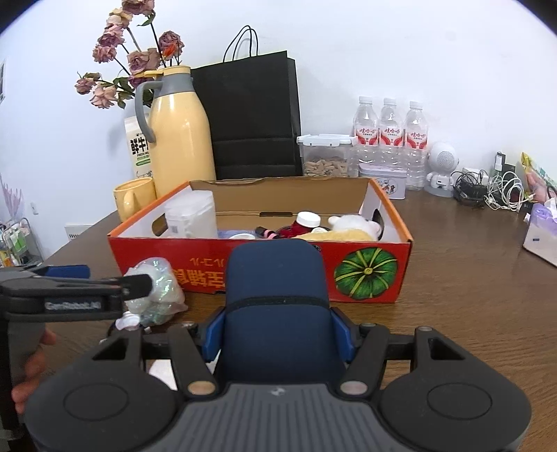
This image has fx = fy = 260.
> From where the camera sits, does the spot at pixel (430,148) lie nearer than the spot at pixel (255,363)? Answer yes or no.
No.
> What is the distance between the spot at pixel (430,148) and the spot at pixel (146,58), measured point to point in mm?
700
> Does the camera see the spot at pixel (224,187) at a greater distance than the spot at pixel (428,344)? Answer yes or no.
Yes.
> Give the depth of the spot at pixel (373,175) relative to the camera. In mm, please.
504
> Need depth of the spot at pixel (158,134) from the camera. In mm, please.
427
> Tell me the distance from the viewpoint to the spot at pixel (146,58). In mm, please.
395
